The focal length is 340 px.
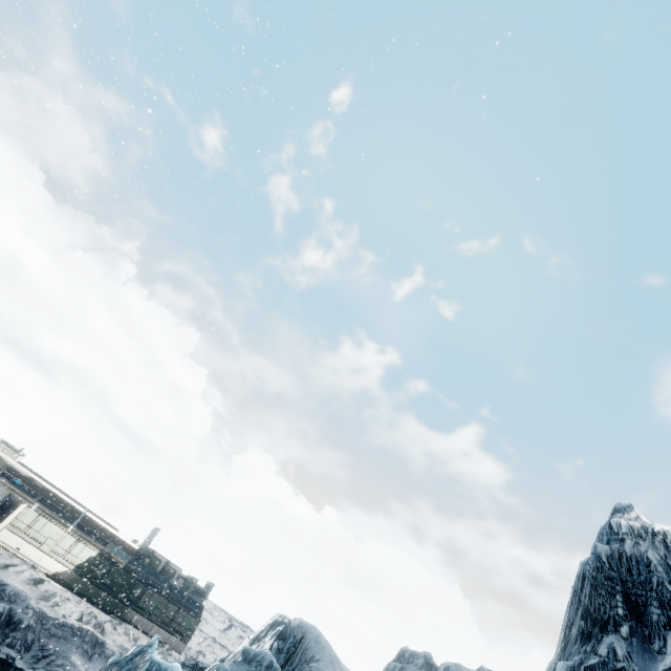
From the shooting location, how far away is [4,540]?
2589 cm

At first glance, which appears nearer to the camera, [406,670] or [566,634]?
[566,634]

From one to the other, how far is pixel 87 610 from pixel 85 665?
47.6 feet

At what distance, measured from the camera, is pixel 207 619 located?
150 feet

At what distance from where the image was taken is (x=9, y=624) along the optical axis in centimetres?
1395

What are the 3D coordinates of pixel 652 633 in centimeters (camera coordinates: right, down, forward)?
(1356, 1275, 1434)

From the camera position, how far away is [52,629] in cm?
1537

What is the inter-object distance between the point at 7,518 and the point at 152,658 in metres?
28.6

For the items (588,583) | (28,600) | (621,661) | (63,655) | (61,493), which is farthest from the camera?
(61,493)

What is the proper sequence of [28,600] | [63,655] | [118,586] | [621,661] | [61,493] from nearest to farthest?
1. [621,661]
2. [63,655]
3. [28,600]
4. [118,586]
5. [61,493]

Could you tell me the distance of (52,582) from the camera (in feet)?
86.3

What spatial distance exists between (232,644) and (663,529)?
49.1 m

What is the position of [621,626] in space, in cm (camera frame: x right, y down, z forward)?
(1276, 1299, 1498)

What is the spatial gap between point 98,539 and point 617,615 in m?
42.2

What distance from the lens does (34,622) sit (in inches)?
583

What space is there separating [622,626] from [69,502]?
4086 centimetres

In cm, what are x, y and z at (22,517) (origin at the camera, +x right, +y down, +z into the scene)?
(-2510, 1459, 2691)

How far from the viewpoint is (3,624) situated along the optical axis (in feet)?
45.5

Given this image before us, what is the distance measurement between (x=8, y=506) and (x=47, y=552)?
4745mm

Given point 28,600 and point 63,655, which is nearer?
point 63,655

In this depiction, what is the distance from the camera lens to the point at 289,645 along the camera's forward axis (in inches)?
292

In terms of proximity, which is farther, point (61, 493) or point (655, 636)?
point (61, 493)

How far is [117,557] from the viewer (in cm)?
2975
